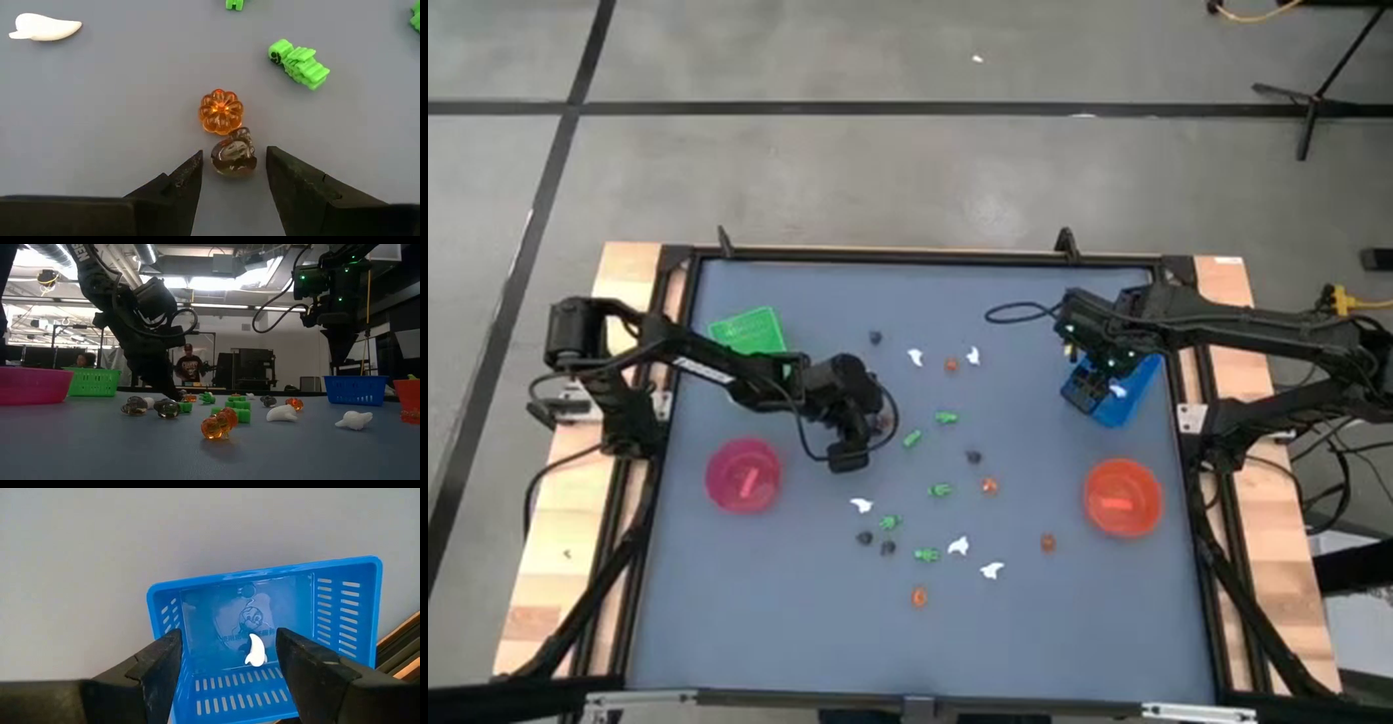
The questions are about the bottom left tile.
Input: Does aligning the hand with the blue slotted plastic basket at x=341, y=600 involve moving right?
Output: Yes.
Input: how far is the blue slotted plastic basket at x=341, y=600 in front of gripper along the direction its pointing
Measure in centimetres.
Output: 6.3 centimetres.
